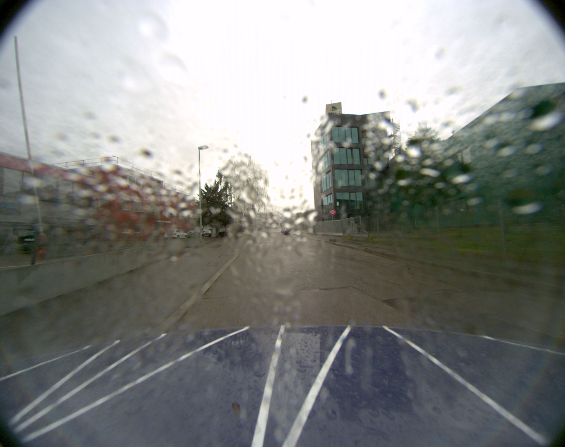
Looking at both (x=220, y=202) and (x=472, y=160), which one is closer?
(x=472, y=160)

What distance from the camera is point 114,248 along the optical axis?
679 inches

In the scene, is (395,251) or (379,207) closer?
(395,251)

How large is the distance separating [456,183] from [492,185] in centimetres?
337

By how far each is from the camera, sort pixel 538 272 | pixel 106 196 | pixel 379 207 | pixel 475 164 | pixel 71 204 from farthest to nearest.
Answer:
pixel 379 207 > pixel 106 196 > pixel 71 204 > pixel 475 164 > pixel 538 272

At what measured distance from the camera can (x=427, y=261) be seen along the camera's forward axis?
8.02m

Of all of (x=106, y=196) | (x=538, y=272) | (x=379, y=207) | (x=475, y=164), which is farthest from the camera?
(x=379, y=207)

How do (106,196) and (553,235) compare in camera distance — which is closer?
(553,235)

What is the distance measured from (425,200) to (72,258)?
66.4 feet

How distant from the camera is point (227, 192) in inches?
1327

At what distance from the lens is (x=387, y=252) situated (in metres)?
10.5

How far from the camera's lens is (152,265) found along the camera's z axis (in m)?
8.43

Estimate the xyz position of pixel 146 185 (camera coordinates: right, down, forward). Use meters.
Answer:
(-19.67, -5.76, 28.38)

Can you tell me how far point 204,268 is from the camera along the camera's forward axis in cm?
832

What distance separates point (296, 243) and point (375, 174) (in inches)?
1077

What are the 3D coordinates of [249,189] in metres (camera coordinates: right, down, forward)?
(-5.48, -5.73, 31.42)

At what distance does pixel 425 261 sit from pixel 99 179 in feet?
109

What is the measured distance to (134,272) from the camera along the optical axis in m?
7.14

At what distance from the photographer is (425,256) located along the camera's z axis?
9106mm

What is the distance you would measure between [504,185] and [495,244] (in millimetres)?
7569

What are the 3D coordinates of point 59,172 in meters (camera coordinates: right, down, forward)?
(-18.14, -4.32, 16.07)

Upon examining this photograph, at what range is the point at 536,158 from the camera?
1157 centimetres

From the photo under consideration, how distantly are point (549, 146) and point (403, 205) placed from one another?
20.6m
